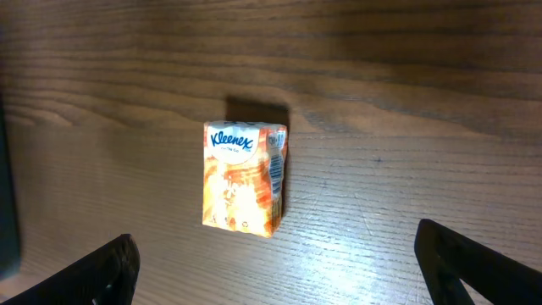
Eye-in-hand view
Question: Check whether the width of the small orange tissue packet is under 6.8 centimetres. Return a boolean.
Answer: True

